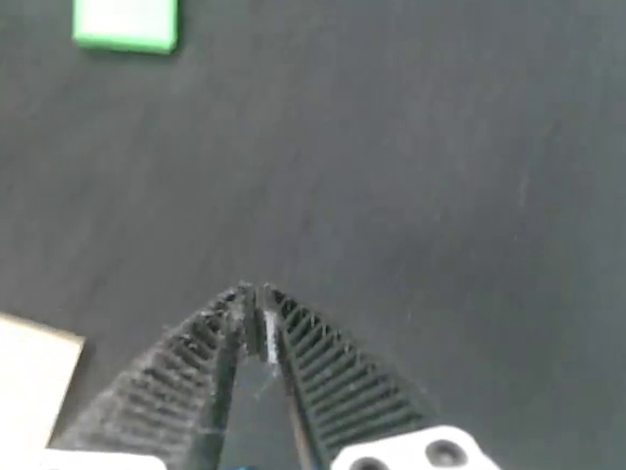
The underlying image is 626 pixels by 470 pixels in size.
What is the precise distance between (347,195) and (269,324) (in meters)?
0.115

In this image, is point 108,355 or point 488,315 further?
point 488,315

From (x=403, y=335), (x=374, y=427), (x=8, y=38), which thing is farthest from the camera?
(x=403, y=335)

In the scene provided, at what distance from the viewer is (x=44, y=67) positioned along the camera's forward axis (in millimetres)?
193

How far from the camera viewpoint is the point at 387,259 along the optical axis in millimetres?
229

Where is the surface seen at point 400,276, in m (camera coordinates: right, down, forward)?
(0.041, 0.019, 0.231)

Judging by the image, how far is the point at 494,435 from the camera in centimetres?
24.6

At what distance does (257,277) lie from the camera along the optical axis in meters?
0.216

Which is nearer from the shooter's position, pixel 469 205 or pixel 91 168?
pixel 91 168

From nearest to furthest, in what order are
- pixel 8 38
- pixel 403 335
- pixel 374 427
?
pixel 374 427 → pixel 8 38 → pixel 403 335

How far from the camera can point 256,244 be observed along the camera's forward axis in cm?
21.5

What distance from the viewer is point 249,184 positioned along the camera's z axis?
0.699ft

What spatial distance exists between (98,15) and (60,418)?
0.535ft

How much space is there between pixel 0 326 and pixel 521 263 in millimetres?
233

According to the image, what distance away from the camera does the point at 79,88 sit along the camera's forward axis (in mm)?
196

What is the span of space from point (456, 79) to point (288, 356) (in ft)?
0.585

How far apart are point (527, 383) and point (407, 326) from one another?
0.233 ft

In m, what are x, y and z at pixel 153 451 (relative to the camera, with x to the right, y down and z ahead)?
(-0.026, 0.035, 0.078)

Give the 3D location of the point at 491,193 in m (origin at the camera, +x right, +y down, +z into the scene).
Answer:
(0.085, -0.020, 0.240)

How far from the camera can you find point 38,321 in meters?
0.196

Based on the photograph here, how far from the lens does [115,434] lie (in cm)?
8.0

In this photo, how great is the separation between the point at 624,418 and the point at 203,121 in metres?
0.261
